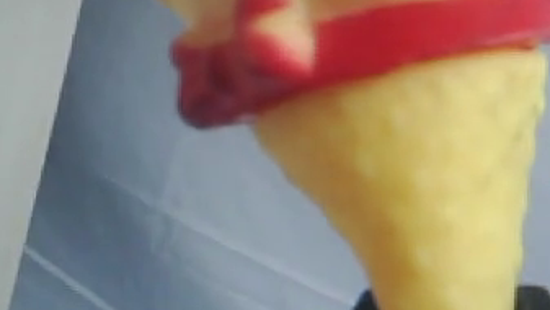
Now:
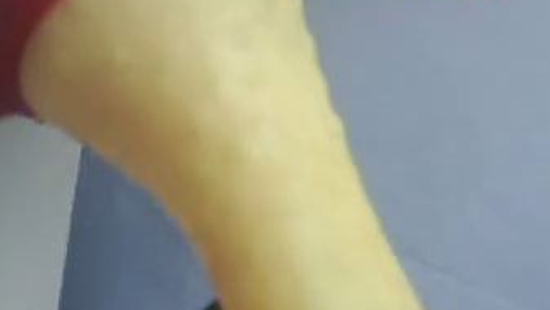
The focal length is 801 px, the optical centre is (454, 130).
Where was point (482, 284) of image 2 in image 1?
hidden
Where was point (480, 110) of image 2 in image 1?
out of view
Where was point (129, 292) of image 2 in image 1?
[159, 43]
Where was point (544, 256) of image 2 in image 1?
out of view
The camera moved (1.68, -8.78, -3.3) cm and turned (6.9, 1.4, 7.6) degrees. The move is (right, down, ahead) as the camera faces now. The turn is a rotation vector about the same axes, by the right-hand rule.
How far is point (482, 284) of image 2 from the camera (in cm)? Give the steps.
Match in image 1: hidden, so can't triangulate
Depth ≈ 51.8 cm
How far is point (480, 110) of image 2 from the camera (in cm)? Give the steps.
Match in image 1: out of view, so can't triangulate
Depth ≈ 50.9 cm
